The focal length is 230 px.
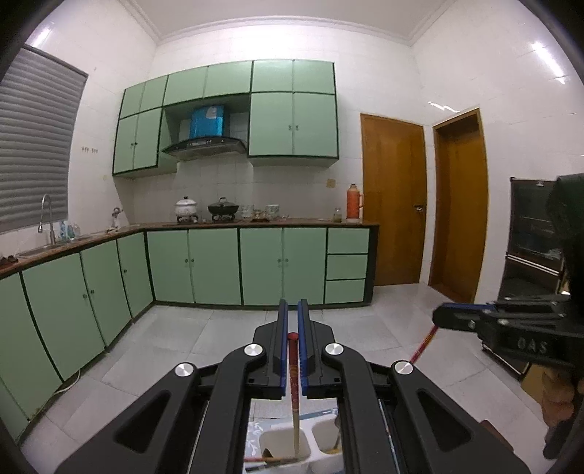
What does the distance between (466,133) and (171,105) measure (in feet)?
10.185

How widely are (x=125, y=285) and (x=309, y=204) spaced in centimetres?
194.3

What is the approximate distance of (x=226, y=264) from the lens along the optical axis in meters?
1.873

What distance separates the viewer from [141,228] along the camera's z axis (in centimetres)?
172.9

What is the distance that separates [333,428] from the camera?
0.262 metres

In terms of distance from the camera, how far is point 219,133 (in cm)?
187.5

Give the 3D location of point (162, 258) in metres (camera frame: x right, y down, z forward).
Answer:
(-1.201, 0.096, 1.836)

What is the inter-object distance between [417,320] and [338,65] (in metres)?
2.915

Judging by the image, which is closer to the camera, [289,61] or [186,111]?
[289,61]

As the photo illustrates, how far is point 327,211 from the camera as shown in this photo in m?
2.354

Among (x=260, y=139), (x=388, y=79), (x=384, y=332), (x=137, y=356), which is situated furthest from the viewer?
(x=388, y=79)

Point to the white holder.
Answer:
(288, 450)

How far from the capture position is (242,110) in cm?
203.1

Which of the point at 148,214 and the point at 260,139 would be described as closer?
the point at 260,139

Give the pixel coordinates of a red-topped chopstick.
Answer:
[294, 382]

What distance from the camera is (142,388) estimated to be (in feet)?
2.837

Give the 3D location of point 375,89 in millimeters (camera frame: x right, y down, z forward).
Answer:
(1004, -1916, 2073)

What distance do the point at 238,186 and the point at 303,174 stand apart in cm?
68.9

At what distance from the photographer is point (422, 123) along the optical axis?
217.0 centimetres
